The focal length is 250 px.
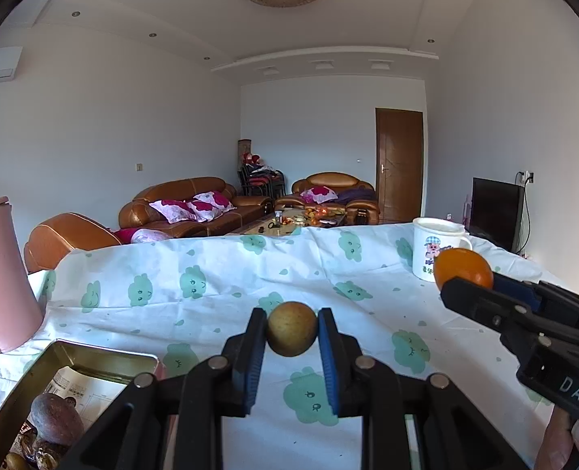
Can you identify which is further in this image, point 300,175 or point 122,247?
point 300,175

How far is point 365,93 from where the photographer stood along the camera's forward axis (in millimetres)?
3827

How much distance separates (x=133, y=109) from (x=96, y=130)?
1.966 ft

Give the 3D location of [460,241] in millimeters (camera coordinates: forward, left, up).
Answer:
(370, -309, -5)

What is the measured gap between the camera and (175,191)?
109.27 inches

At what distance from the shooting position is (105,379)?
0.166 m

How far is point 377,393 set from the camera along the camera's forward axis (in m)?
0.059

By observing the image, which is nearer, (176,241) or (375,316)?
(375,316)

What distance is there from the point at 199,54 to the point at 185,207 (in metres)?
2.513

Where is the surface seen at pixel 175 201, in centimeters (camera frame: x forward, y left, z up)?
(248.9, 124.0, 38.2)

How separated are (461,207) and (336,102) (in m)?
2.828

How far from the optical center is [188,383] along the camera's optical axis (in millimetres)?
62

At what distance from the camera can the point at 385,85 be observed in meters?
3.688

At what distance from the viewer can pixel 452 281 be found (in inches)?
4.32

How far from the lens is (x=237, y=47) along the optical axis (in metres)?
2.879

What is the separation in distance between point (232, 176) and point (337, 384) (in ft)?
15.279
